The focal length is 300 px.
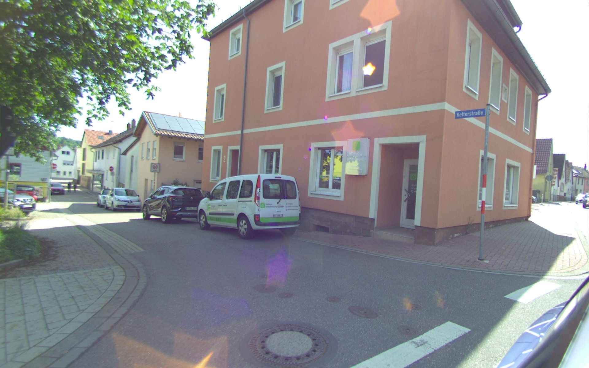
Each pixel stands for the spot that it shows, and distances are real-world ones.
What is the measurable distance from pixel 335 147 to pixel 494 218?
19.3 feet

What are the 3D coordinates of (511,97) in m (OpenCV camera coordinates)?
(8.17, -2.96, 11.27)

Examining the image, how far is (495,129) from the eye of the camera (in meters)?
9.59

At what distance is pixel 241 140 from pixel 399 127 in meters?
7.04

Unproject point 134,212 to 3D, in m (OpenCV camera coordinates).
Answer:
(-7.12, 1.42, 13.91)

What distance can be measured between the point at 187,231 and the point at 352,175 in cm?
561

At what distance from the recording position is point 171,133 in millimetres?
22747

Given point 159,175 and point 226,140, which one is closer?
point 226,140

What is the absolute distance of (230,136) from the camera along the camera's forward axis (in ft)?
43.1

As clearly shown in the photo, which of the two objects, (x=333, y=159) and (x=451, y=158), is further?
(x=333, y=159)

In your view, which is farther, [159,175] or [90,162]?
[90,162]

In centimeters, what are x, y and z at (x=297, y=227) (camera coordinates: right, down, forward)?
(23, 146, 980)

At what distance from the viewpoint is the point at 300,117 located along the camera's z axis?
984 centimetres

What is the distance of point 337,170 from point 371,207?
1324mm

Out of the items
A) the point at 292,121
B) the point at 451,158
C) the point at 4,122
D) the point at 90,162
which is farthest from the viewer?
the point at 90,162

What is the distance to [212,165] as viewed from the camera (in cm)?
1435

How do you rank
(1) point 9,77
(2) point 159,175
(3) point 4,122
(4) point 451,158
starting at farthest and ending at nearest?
(2) point 159,175 > (3) point 4,122 > (4) point 451,158 > (1) point 9,77

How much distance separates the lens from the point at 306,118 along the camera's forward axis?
31.7 feet

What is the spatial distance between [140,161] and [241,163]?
15784mm

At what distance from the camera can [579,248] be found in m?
7.35

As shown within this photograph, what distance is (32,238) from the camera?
843 cm

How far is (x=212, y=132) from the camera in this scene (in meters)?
14.5

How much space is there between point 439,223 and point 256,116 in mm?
7497
